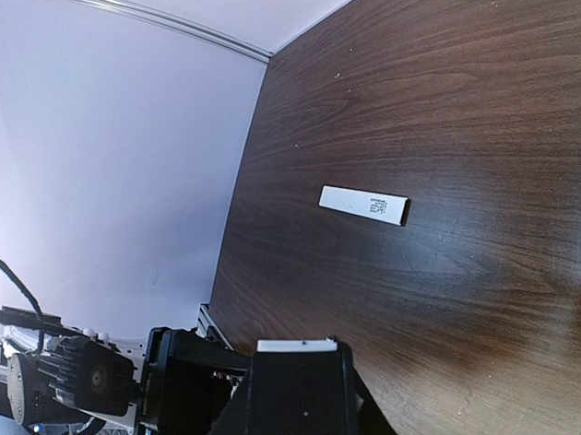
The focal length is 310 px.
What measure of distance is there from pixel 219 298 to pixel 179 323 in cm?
19.4

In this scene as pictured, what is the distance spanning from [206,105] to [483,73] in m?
0.691

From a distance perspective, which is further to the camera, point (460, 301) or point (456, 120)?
point (456, 120)

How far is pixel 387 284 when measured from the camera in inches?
11.98

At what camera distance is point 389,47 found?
1.202 ft

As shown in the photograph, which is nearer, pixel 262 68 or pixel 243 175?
pixel 243 175

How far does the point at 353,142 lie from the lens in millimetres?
398

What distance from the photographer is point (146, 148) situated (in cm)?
71.4

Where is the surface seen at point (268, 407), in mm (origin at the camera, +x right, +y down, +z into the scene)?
(-5, 42, 61)

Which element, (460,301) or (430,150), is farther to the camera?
(430,150)

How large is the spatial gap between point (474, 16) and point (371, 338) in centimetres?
36.9

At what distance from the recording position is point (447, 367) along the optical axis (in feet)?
0.728

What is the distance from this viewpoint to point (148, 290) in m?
0.751

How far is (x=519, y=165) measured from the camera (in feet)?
0.665

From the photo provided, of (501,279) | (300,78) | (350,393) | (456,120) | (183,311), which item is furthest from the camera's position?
(183,311)

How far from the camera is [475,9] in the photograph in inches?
9.75

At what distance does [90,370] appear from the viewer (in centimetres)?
11.8

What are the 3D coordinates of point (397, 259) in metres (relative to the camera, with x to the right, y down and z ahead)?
(0.108, 0.042, 0.300)

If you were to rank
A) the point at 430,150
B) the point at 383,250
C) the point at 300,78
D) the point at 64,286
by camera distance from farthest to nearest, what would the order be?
the point at 64,286 > the point at 300,78 > the point at 383,250 > the point at 430,150

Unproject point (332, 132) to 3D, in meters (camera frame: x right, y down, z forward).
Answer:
(0.062, -0.126, 0.448)

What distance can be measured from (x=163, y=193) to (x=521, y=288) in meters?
0.756

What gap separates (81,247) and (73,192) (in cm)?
13.8

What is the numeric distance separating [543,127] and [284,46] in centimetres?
67.4
